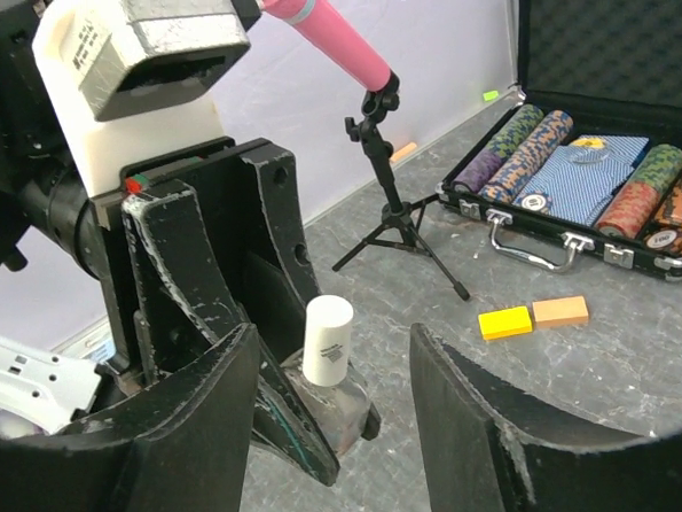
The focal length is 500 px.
If the gripper traveled in a straight line from the camera to each object, which trip would be longer, the white cap at x=329, y=309 or the pink microphone?
A: the white cap B: the pink microphone
Answer: B
Reading the photo row by row from the top, which of the white cap at x=329, y=309 or the pink microphone would you reach first?
A: the pink microphone B: the white cap
Answer: A
Suppose the lens is sharp at the distance of the pink microphone. Is the small bottle at x=329, y=384 blurry from being in front of the focus or behind the focus?
A: in front of the focus B: behind the focus
Answer: A
